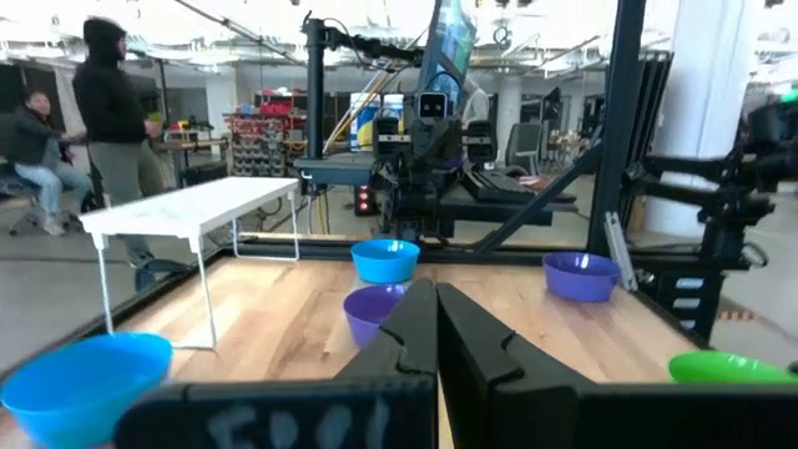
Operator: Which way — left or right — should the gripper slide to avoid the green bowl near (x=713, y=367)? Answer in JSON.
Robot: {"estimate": "left"}
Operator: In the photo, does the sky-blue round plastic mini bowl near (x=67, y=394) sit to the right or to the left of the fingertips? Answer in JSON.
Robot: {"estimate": "left"}
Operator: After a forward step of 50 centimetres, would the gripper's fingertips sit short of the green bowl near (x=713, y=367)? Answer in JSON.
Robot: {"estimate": false}
